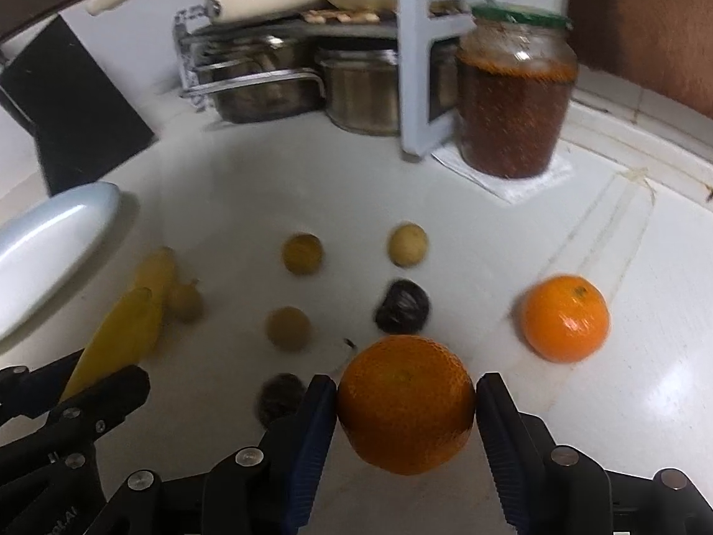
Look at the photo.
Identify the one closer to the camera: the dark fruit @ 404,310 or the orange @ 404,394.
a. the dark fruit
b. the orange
b.
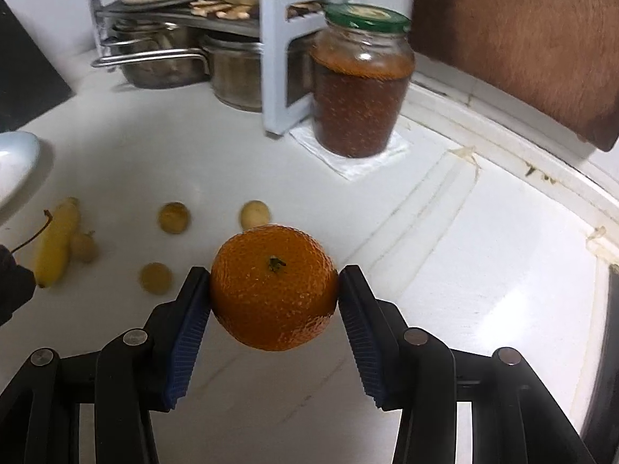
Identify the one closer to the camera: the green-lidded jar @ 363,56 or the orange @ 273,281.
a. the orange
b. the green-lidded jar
a.
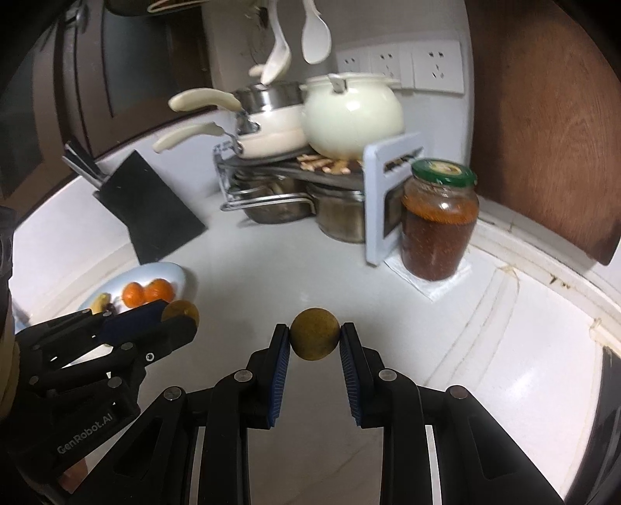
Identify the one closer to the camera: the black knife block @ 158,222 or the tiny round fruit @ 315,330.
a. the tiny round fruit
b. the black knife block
a.
